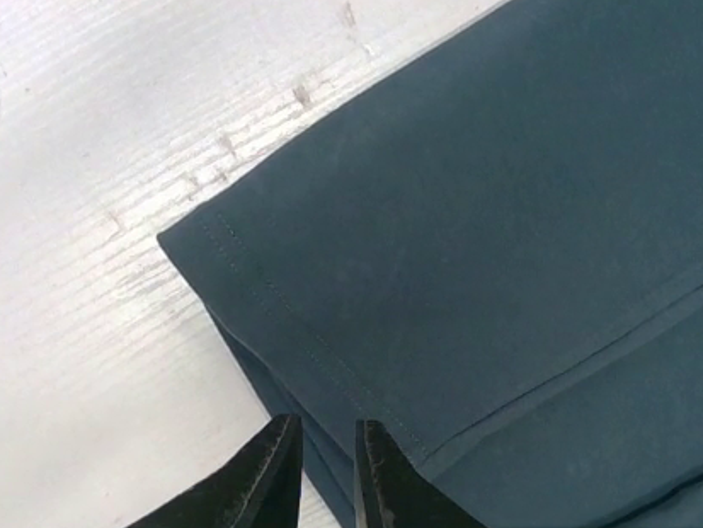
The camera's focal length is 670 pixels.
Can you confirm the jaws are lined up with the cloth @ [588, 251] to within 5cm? no
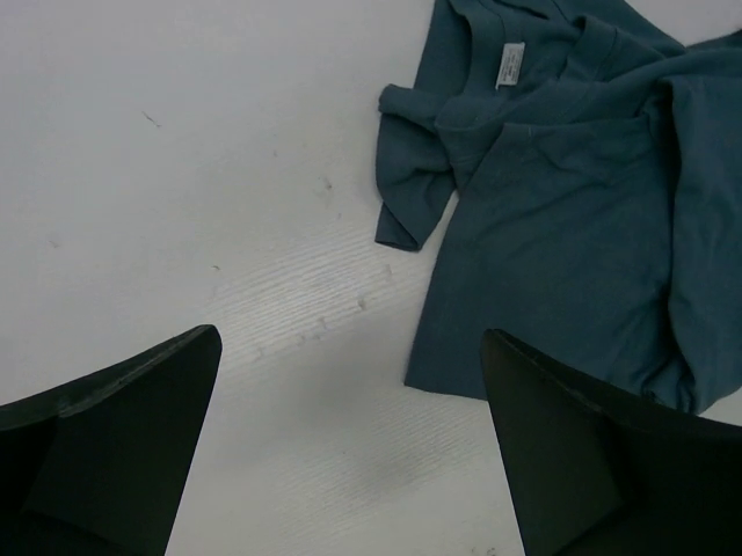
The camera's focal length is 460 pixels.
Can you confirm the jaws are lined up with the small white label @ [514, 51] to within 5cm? no
